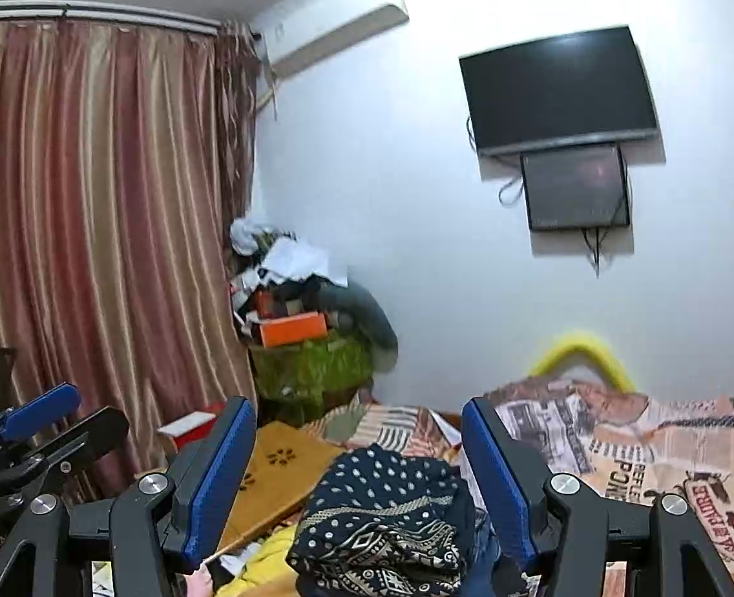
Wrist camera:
Between pixel (247, 156) and pixel (501, 140), the greater distance from the camera belongs to pixel (247, 156).
In camera coordinates, pixel (309, 344) has a depth of 1.67 metres.
Pixel (529, 341) lies at roughly 1.55 metres from the camera.
Measured in 3D, the distance from pixel (247, 156) to pixel (311, 401) is 1.42 metres.
As far as I can tell, pixel (363, 92) is 1.76 metres from the camera.
In camera coordinates, pixel (311, 401) has a depth of 1.71 metres.
